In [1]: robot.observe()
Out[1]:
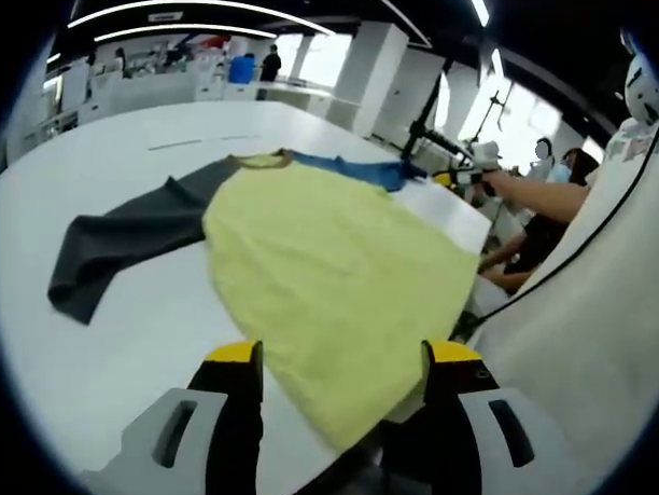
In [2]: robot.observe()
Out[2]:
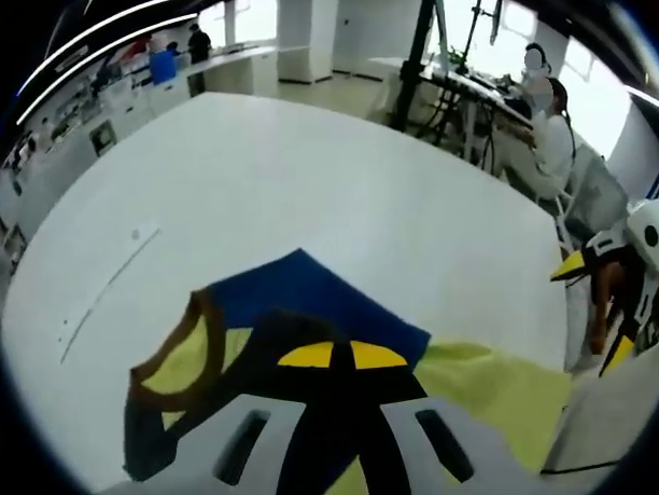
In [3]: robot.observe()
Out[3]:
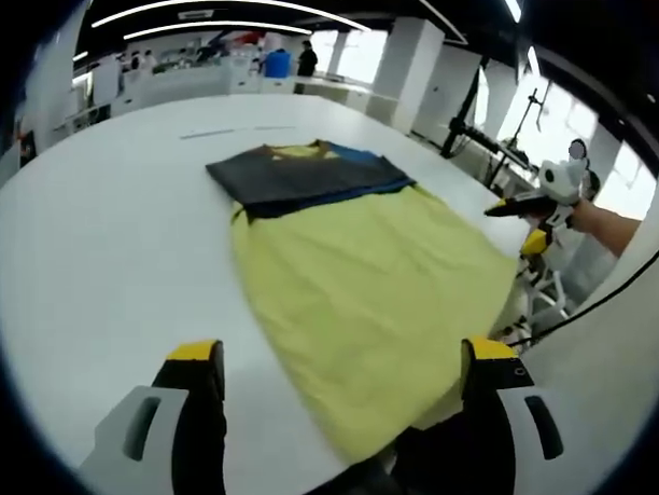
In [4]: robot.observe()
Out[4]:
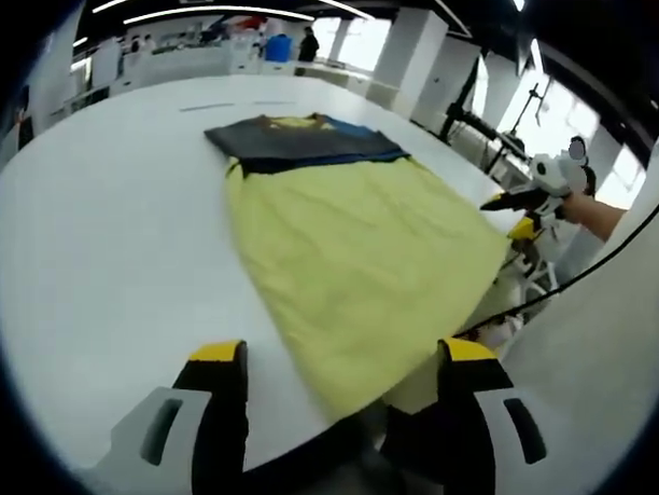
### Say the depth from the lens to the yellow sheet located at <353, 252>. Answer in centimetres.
20 cm

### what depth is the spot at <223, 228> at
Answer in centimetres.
18 cm

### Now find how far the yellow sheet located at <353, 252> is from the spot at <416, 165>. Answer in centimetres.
26 cm

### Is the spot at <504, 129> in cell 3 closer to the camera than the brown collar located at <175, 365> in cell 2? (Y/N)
N

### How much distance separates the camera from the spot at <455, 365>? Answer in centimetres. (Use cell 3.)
16 cm

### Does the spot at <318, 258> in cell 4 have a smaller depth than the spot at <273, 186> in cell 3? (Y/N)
Y

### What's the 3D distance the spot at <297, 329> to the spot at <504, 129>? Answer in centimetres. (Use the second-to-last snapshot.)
474 cm

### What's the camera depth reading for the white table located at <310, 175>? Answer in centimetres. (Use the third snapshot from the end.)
32 cm

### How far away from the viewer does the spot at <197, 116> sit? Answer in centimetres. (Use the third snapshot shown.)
54 cm

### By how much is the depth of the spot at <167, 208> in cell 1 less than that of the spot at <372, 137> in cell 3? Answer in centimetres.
37 cm

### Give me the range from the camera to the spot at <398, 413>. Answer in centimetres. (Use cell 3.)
13 cm

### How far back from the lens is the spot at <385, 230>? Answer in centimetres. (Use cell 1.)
33 cm

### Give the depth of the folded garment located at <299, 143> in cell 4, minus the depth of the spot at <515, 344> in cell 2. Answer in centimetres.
14 cm

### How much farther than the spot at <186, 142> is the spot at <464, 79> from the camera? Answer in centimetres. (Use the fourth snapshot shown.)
263 cm

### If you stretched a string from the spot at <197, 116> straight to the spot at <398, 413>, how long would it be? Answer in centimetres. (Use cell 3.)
81 cm

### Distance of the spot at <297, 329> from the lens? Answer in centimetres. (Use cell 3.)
16 cm

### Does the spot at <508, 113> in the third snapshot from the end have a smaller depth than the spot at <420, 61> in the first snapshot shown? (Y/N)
Y

